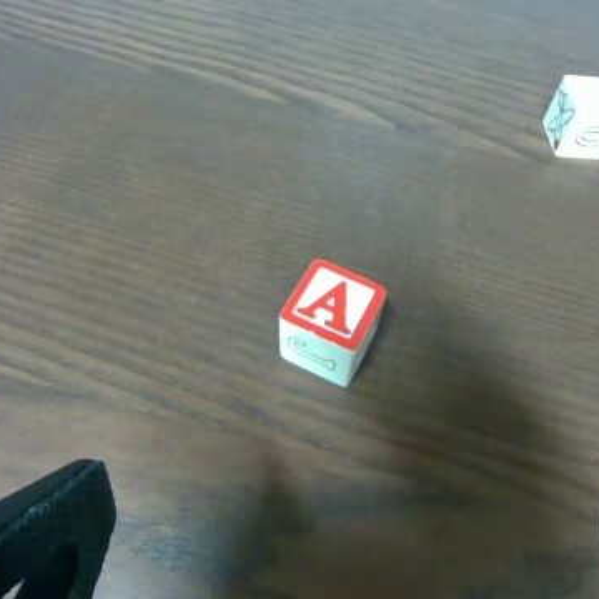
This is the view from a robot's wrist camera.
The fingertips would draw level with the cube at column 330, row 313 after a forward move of 10 centimeters.
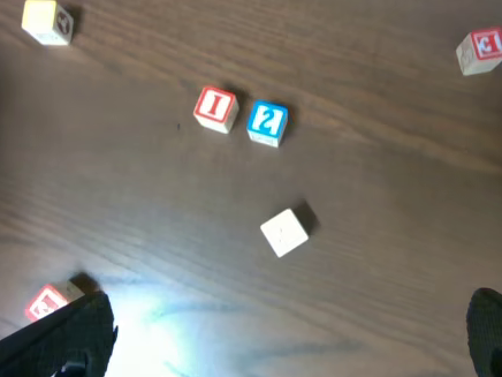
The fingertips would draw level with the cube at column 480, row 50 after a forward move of 29 centimeters.
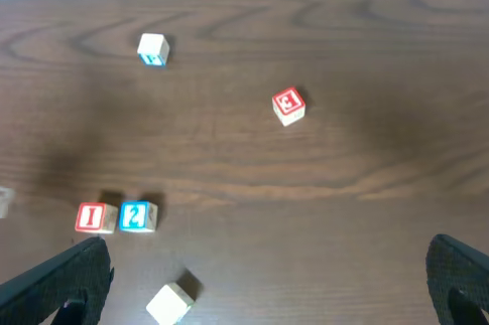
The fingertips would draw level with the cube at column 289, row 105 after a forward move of 30 centimeters.
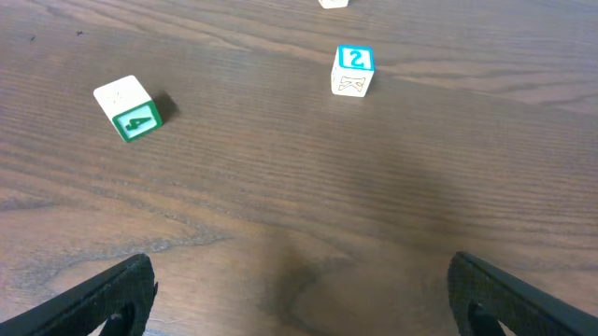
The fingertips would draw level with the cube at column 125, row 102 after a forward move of 13 centimeters.
